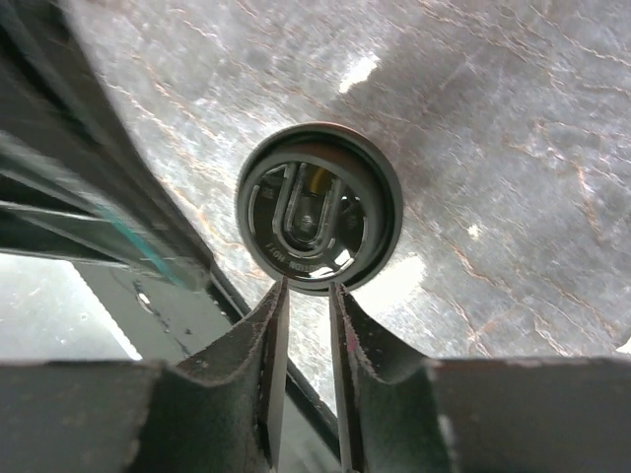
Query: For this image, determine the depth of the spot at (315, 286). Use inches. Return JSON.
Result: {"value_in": 7.6}
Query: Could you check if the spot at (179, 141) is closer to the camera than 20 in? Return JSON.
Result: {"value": true}
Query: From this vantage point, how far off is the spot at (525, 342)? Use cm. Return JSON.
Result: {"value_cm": 26.6}
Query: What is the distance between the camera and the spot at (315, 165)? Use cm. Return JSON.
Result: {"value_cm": 17.5}
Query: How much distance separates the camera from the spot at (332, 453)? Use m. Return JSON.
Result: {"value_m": 0.339}
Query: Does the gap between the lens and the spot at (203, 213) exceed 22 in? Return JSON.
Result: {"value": false}
